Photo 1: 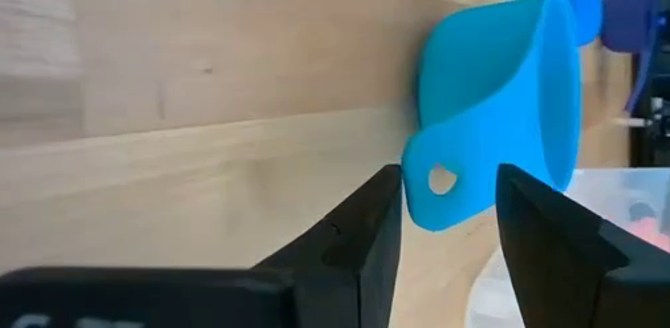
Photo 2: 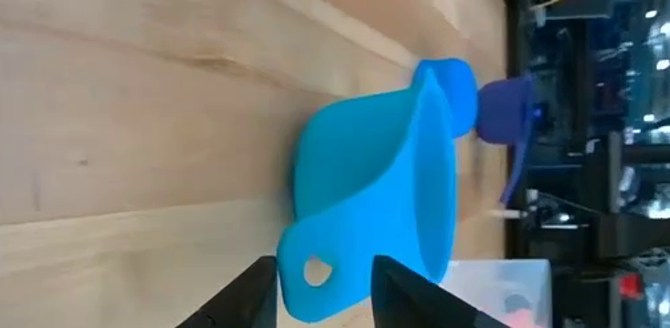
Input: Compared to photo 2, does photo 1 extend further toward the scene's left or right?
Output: left
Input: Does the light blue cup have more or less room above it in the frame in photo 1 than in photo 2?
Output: less
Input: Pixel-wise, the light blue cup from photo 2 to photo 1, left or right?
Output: right
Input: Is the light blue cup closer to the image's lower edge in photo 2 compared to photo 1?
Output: yes
